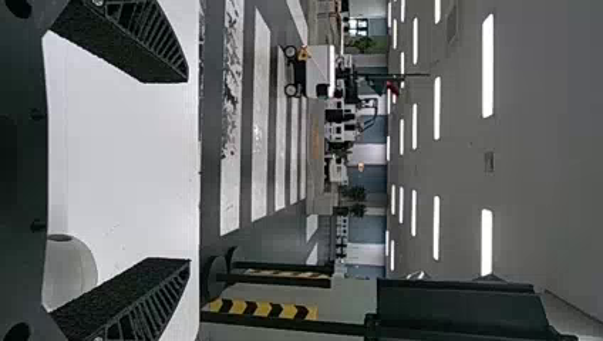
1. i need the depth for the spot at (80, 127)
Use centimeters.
34.7
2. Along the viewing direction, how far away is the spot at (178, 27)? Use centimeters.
53.3
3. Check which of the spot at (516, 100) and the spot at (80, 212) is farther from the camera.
spot at (516, 100)
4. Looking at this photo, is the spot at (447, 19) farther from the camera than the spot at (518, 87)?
Yes
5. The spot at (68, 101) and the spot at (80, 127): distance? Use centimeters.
3.0
